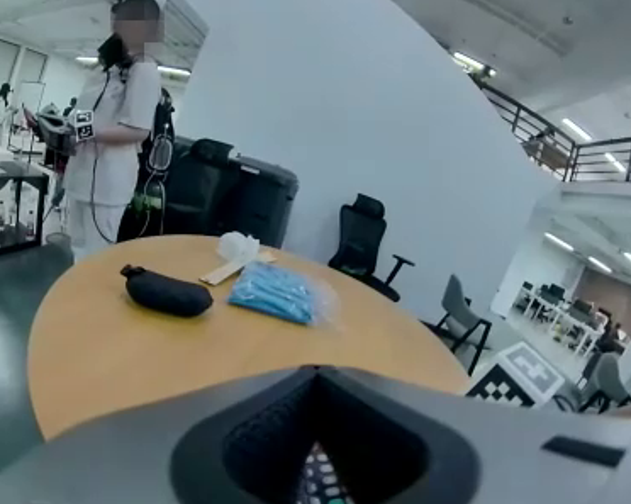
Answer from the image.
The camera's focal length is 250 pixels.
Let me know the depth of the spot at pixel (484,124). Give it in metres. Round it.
I'd say 2.1 m.
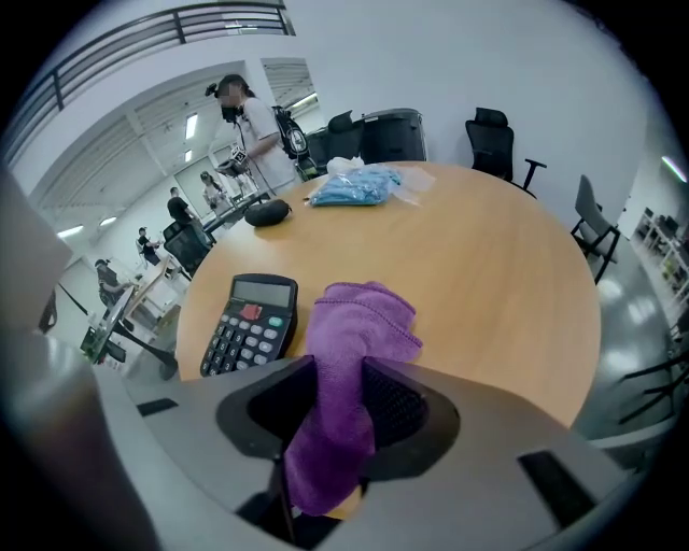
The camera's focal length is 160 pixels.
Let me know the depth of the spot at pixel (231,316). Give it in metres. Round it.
I'd say 0.2 m.
